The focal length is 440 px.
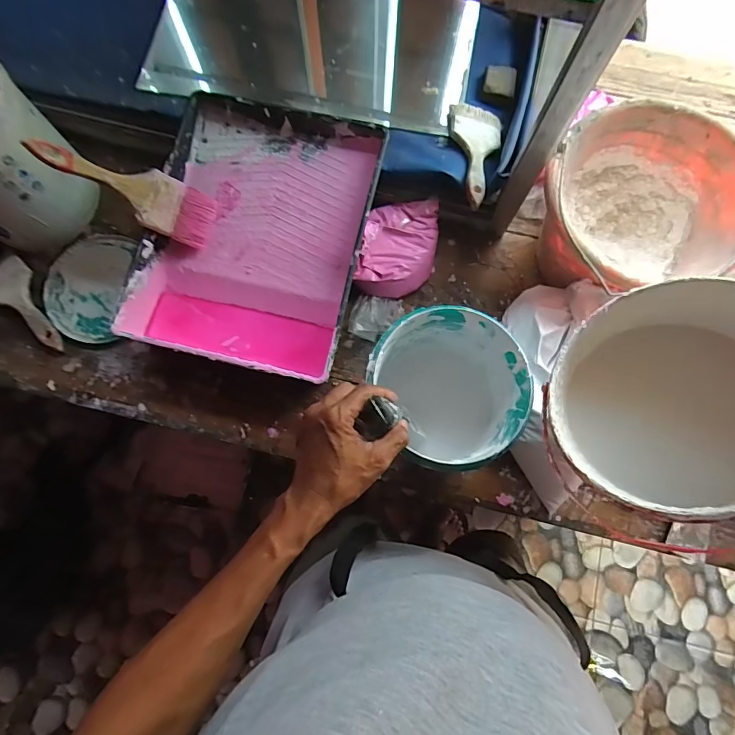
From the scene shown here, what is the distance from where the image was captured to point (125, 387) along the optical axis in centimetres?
61.3

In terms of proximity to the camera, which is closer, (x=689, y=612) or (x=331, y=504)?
(x=331, y=504)

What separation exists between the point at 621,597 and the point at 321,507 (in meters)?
1.30

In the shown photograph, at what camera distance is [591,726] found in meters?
0.25

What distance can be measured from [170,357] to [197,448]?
2.961 ft

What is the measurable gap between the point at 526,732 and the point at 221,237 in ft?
1.97

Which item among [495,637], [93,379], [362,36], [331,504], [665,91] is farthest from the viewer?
[362,36]

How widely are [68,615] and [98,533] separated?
22.6cm

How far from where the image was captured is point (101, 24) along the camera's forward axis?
27.84 inches

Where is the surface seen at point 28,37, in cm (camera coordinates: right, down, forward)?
(-53.9, -52.4, 69.2)

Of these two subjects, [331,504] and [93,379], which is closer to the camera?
[331,504]

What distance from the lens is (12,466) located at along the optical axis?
128.4cm

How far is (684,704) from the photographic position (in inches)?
46.93

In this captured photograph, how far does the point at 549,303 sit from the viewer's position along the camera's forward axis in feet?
1.81

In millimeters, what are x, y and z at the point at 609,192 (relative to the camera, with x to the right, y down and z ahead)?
(336, -243, 606)

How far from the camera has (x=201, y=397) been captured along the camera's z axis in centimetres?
60.2

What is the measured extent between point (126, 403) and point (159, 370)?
2.60 inches

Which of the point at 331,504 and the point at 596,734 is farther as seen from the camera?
the point at 331,504

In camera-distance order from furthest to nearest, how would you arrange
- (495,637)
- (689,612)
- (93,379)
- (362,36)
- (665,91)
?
(689,612)
(362,36)
(665,91)
(93,379)
(495,637)

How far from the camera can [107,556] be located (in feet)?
4.15

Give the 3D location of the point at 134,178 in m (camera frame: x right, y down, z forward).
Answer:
(-0.293, -0.237, 0.548)

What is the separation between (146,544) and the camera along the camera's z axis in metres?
1.33

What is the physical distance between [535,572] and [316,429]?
1.15m
